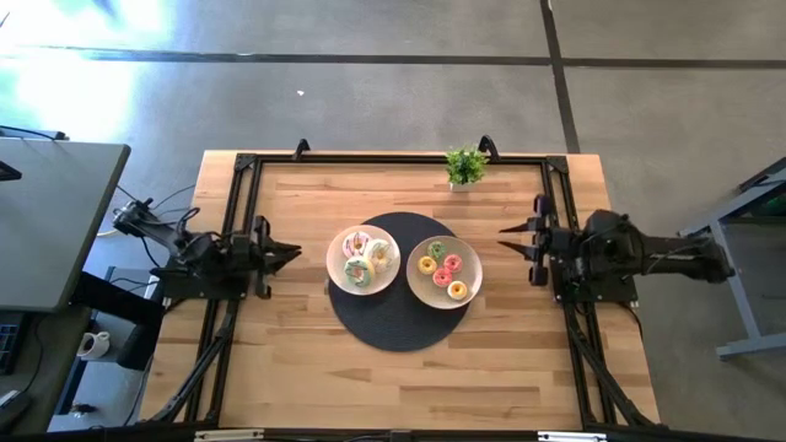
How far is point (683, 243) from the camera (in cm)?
80.1
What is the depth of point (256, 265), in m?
0.82
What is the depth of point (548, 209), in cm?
79.4
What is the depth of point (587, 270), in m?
0.91
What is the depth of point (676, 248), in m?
0.80
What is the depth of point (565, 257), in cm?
74.4
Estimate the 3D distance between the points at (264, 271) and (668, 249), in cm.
83.4
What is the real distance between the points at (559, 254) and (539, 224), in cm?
8.6
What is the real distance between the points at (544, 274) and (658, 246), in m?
0.25
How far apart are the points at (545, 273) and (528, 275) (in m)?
0.06
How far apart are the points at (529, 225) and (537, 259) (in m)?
0.07
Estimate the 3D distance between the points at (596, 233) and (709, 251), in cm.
27.5
